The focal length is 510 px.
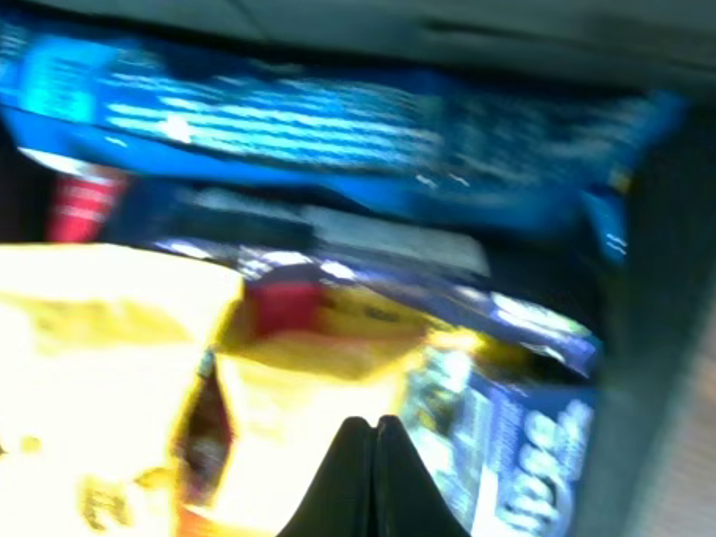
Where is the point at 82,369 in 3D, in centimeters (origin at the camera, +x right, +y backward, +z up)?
(-8.4, -15.6, -3.1)

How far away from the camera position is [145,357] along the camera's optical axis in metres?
0.154

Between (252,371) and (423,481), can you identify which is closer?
(423,481)

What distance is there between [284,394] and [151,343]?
4.3cm

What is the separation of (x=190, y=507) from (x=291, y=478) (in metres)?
0.040

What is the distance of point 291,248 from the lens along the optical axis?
0.509ft

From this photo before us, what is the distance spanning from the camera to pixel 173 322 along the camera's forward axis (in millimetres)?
151

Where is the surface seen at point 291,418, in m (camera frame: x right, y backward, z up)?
(-0.020, -0.154, -0.045)

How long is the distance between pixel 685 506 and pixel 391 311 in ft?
0.541

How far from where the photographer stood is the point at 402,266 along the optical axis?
0.517 ft

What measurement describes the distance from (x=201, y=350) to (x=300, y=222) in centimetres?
5.0

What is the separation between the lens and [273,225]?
6.33 inches

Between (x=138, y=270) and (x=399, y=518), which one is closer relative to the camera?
(x=399, y=518)

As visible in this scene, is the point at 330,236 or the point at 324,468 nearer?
the point at 324,468

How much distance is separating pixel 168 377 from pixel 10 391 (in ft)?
0.174

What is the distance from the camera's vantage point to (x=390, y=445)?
3.07 inches

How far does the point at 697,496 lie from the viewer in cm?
21.4

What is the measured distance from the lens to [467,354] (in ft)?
0.568

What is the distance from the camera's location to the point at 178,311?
15.0 cm

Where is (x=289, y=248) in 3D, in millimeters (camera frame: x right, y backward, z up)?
(-21, -155, 6)
